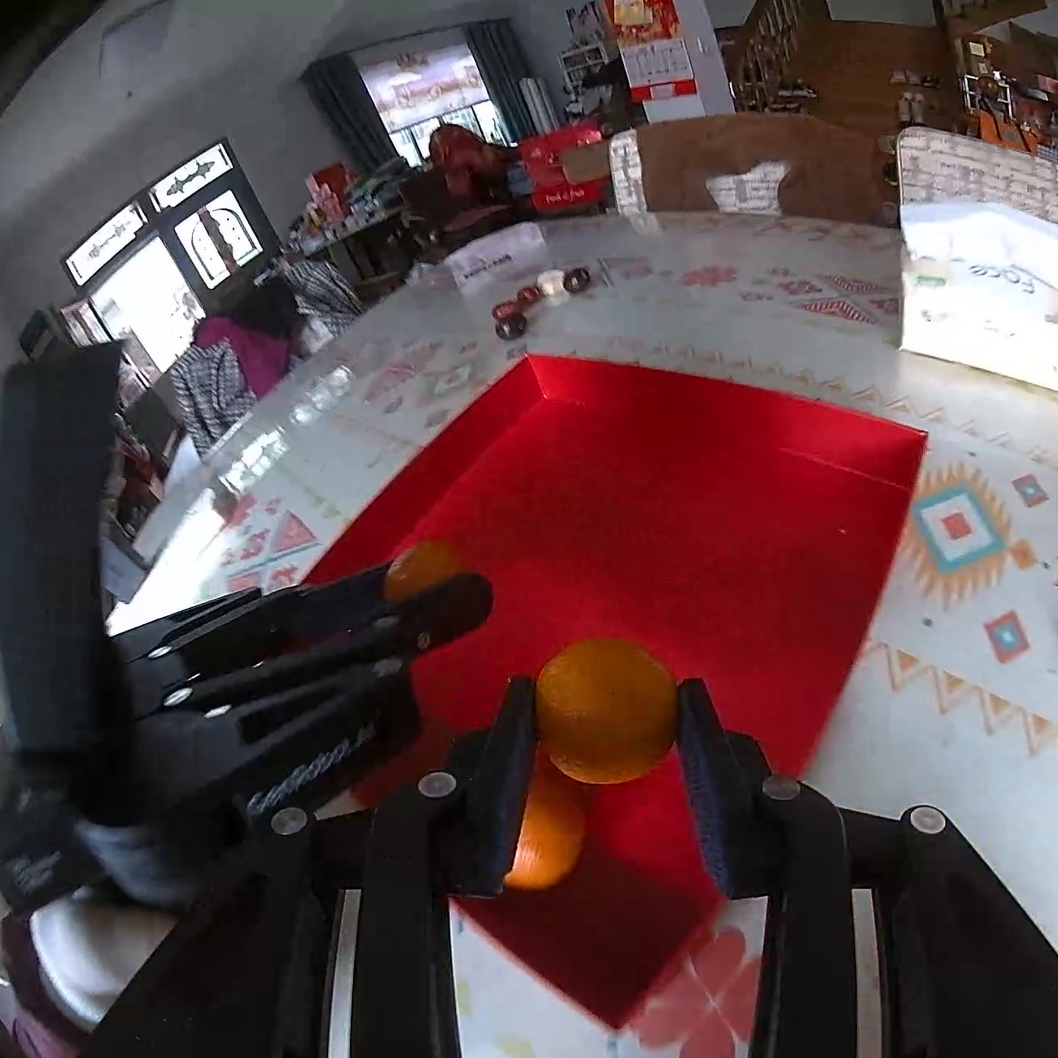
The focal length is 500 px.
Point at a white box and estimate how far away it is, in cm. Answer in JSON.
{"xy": [986, 317], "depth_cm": 20.0}
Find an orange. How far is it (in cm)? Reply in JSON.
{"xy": [607, 703], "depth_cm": 10.9}
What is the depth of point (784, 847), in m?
0.064
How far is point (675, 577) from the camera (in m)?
0.202
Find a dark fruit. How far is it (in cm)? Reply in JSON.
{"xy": [512, 325], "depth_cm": 38.2}
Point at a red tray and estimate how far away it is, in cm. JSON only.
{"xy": [724, 526], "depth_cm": 21.0}
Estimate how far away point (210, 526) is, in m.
0.358
